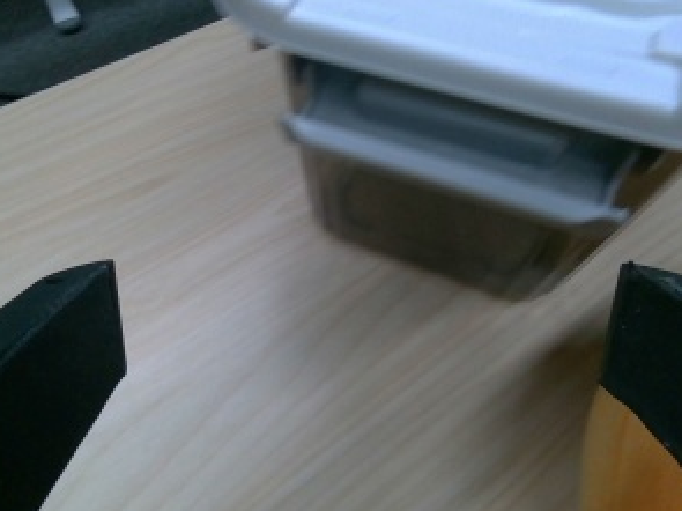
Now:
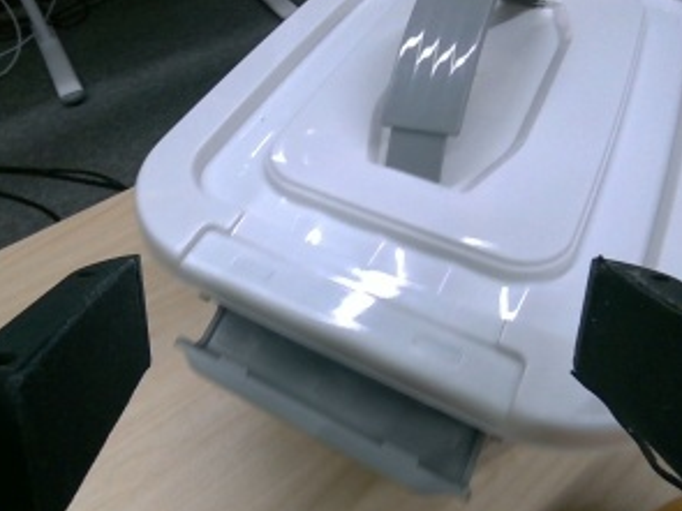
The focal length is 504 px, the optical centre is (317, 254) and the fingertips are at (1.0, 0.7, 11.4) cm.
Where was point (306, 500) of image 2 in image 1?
[324, 321]
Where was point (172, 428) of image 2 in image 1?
[187, 261]
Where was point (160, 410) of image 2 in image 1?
[176, 244]
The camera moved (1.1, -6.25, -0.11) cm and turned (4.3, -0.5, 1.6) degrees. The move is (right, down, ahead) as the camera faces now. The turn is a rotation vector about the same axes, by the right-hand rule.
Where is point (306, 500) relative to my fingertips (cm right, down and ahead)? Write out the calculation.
Same point in image 1: (324, 321)
Lens distortion: small
With the camera's turn undone = (324, 321) rotated by (-4.3, 0.5, -1.6) degrees = (331, 360)
Disparity in y = 360 - 500 = -140 px
Pixels from centre = 360 - 254 = 106 px
Depth = (focal length * move down - pixels from centre * move ahead) / disparity = (504 * (-6.25) - 106 * (-0.11)) / (-140) = (-3150 - (-11.66)) / (-140) = -3138.34 / (-140) = 22.4 cm
Right of the camera = (x - centre x) * depth / focal length = (306 - 317) * 22.4 / 504 = -0.5 cm
Down from the camera = (y - centre y) * depth / focal length = (500 - 254) * 22.4 / 504 = 10.9 cm
Offset = (right, down, depth) - fingertips = (-0.5, 10.9, 22.4) - (1.0, 0.7, 11.4) = (-1.5, 10.2, 11.0) cm
Between the fingers? no
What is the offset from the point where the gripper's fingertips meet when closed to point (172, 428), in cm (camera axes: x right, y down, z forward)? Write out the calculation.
Same point in image 1: (187, 261)
Lens distortion: small
With the camera's turn undone = (187, 261) rotated by (-4.3, 0.5, -1.6) degrees = (192, 302)
Disparity in y = 302 - 428 = -126 px
Pixels from centre = 302 - 254 = 48 px
Depth = (focal length * move down - pixels from centre * move ahead) / disparity = (504 * (-6.25) - 48 * (-0.11)) / (-126) = (-3150 - (-5.28)) / (-126) = -3144.72 / (-126) = 25.0 cm
Right of the camera = (x - centre x) * depth / focal length = (172 - 317) * 25.0 / 504 = -7.2 cm
Down from the camera = (y - centre y) * depth / focal length = (428 - 254) * 25.0 / 504 = 8.6 cm
Offset = (right, down, depth) - fingertips = (-7.2, 8.6, 25.0) - (1.0, 0.7, 11.4) = (-8.2, 7.9, 13.6) cm
Between the fingers? no
